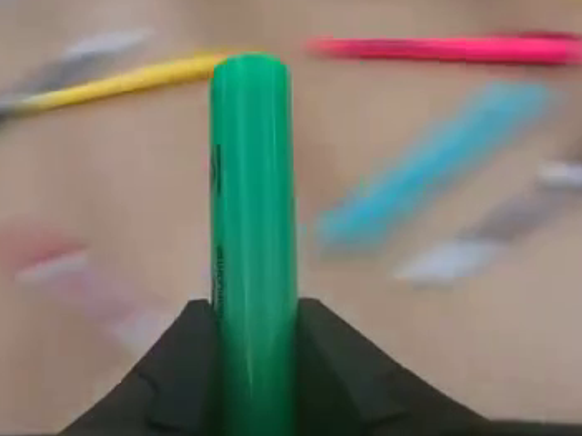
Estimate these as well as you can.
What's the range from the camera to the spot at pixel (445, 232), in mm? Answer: 263 mm
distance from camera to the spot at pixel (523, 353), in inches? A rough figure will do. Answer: 9 in
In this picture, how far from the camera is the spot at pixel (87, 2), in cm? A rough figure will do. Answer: 37 cm
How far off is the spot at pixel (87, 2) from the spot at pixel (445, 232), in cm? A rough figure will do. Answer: 29 cm
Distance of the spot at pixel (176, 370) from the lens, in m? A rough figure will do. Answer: 0.07 m
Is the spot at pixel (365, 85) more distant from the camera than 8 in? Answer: yes
